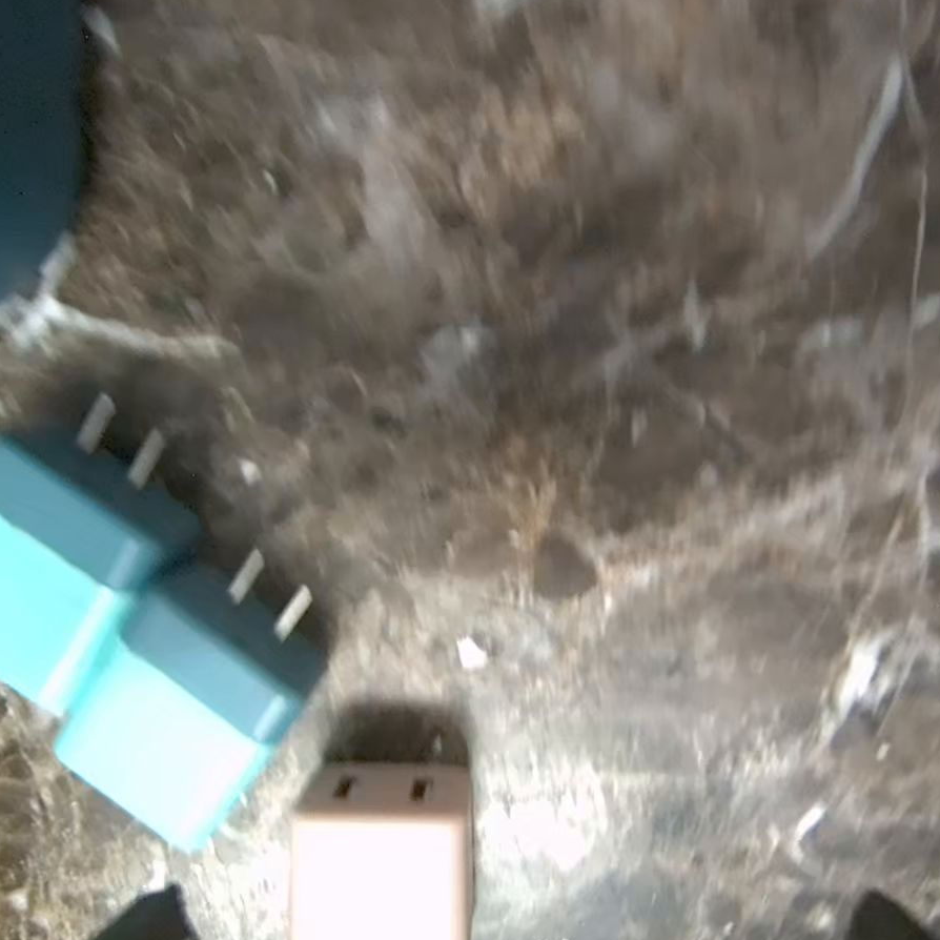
Stitching this image onto the left end of a panorama, would the light blue plug at column 191, row 701 sit nearer the stitch line than the far edge?
Options: no | yes
-> no
Viewed in portrait after an anticlockwise quarter-turn, does the light blue plug at column 191, row 701 lie toward the bottom or top?
Options: bottom | top
-> bottom
If y counts upward from the bottom of the image, does min(y of the beige plug at column 381, row 890, y of the light blue plug at column 191, row 701) equal the y of the beige plug at column 381, row 890?
Options: no | yes
-> yes
If pixel rows were numbered from the bottom of the photo upward, which of the beige plug at column 381, row 890 or the light blue plug at column 191, row 701 would sit on a higher-numbered row?
Options: the beige plug | the light blue plug
-> the light blue plug
